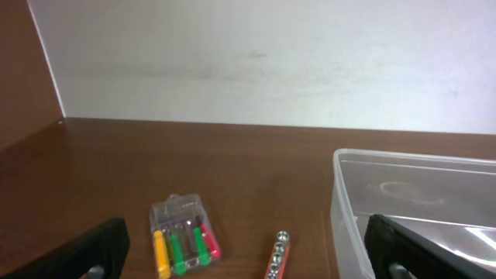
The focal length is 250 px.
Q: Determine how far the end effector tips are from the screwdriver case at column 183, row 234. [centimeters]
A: It's 25.8 cm.
